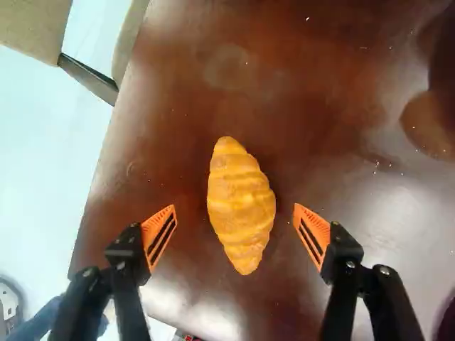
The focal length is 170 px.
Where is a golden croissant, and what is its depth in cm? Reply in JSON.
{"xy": [240, 198], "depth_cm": 15.2}
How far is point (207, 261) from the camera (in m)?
0.21
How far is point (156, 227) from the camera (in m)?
0.14
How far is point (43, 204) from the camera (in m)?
1.02
